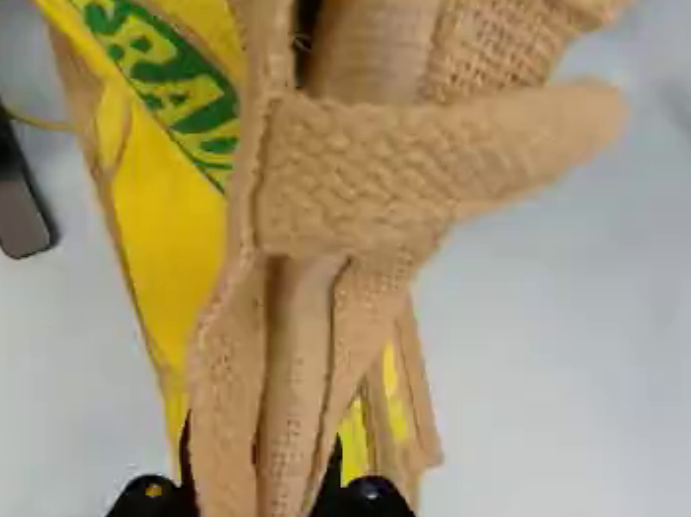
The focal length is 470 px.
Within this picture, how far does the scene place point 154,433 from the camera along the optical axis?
62.9 cm

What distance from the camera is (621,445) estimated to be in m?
0.802

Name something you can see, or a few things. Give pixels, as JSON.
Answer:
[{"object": "loop handle", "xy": [418, 170]}]

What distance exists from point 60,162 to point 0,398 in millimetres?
342

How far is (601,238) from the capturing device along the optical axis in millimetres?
766

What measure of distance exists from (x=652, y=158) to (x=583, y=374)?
33.1 centimetres

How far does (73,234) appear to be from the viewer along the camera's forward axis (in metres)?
0.587

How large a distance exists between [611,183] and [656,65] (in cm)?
17.5

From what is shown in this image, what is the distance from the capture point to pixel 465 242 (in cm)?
72.1

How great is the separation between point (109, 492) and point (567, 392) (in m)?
0.707

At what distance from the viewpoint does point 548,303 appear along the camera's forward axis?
0.754 metres

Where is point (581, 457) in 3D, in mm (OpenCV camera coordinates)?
(363, 313, 788)

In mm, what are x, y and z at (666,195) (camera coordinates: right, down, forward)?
(461, -89, 785)

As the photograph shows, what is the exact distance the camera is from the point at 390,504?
0.119 meters

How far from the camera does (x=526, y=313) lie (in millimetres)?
747
